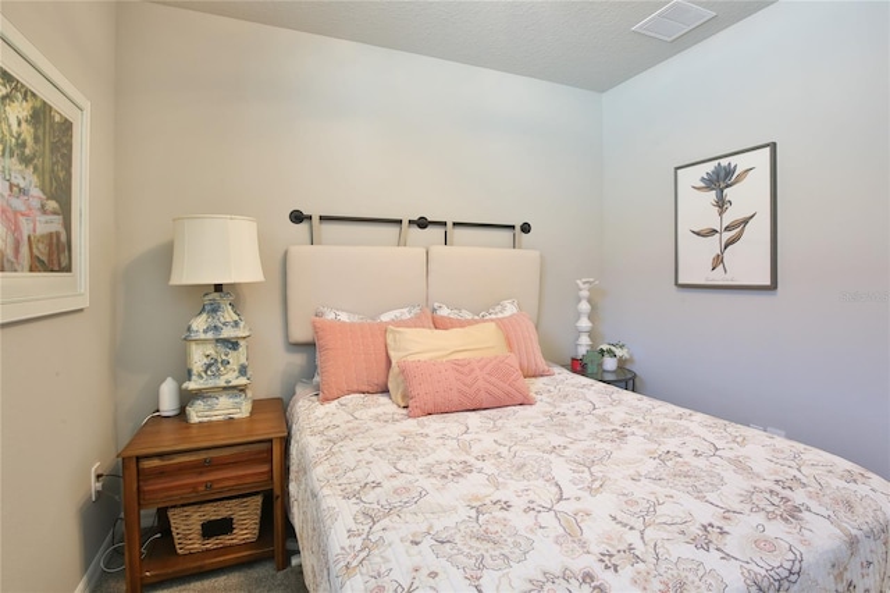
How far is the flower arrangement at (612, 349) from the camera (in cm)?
278.3
